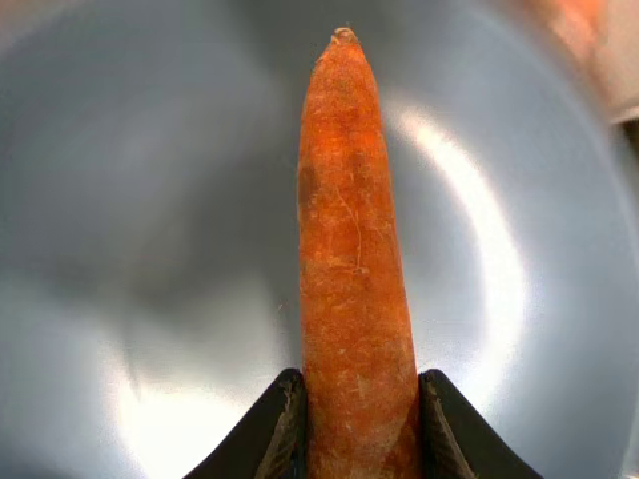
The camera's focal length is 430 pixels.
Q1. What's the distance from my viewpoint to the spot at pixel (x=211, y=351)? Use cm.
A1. 14.5 cm

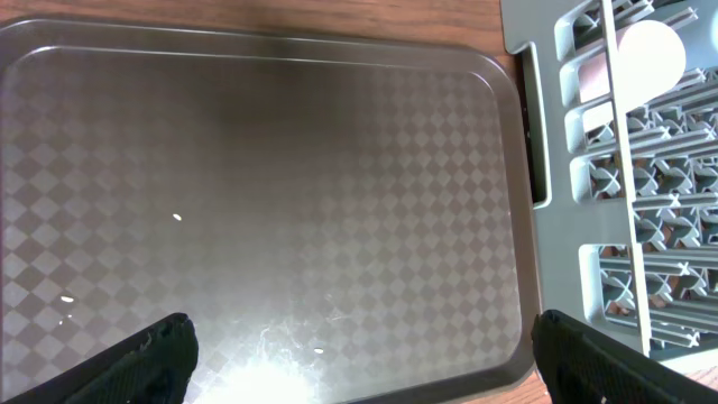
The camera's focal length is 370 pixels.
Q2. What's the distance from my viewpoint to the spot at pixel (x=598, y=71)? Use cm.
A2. 28.8 cm

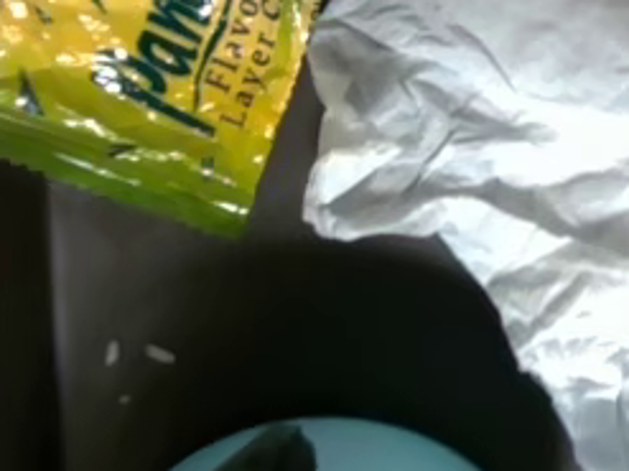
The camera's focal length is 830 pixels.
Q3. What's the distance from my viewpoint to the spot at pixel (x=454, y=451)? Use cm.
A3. 19.1 cm

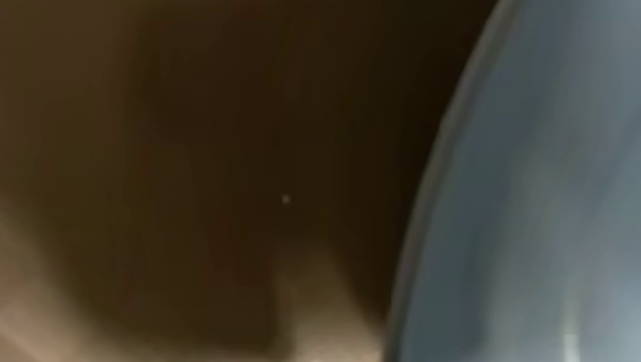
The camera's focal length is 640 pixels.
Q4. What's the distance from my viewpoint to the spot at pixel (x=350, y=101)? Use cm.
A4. 10.5 cm

